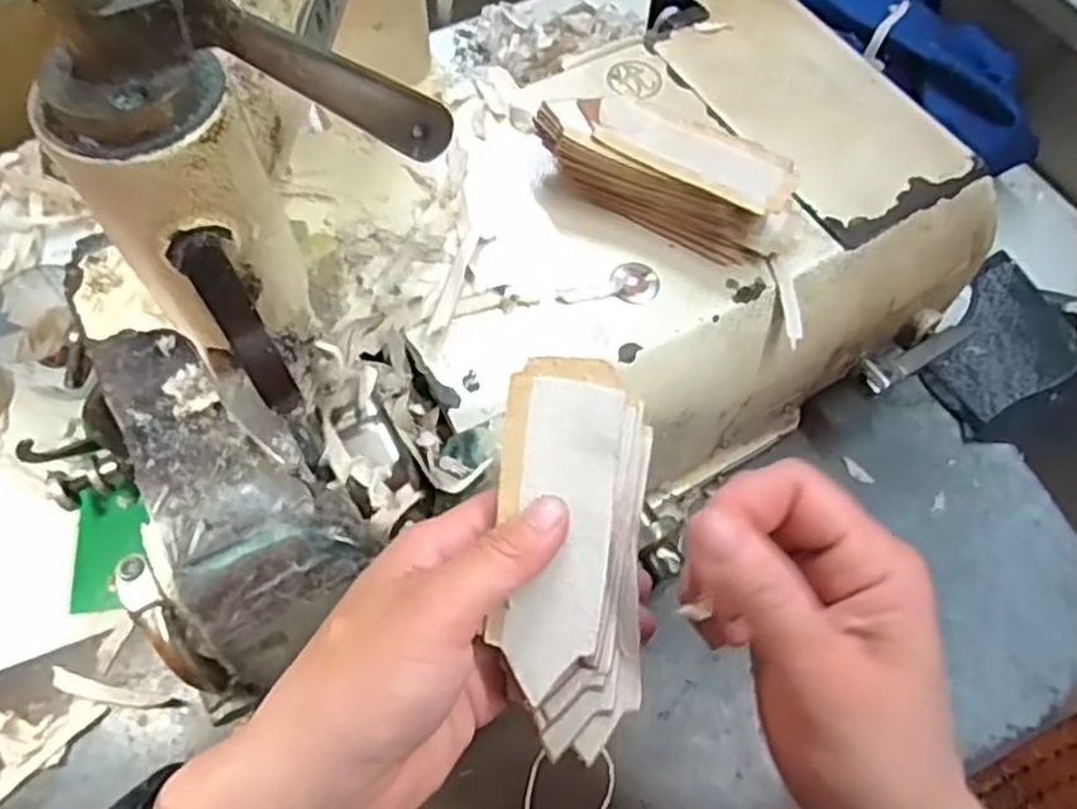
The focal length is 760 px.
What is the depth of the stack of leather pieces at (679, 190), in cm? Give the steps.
Opposite edges: (538, 111), (779, 229)
True span ≈ 13.5 cm
Span in pixels = √((779 − 538)² + (229 − 111)²) = 268 px
Distance = focal length × true span ÷ span in pixels = 760 × 13.5 ÷ 268 = 38.3 cm
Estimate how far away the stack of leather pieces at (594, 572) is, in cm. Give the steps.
Opposite edges: (577, 357), (556, 761)
True span ≈ 13.4 cm
Span in pixels = √((577 − 556)² + (761 − 357)²) = 405 px
Distance = focal length × true span ÷ span in pixels = 760 × 13.4 ÷ 405 = 25.1 cm
